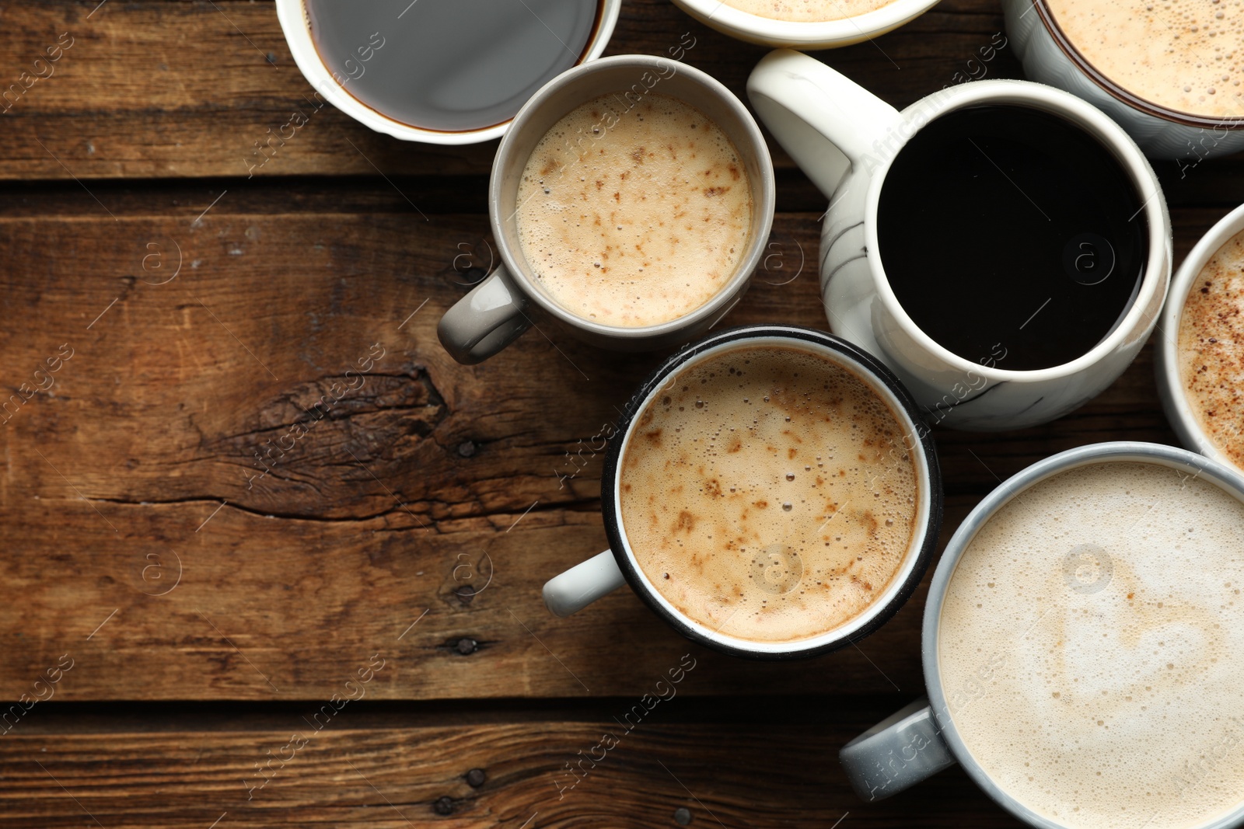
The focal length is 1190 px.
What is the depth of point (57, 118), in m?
0.369
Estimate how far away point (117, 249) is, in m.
0.369
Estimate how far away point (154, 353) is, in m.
0.369
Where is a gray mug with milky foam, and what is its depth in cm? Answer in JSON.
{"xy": [516, 273], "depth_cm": 31.2}
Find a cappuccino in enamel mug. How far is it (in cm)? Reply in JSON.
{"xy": [764, 497], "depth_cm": 33.2}
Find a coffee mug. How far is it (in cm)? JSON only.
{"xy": [852, 248], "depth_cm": 30.1}
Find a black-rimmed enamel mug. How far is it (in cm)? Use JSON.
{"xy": [723, 639], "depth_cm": 31.6}
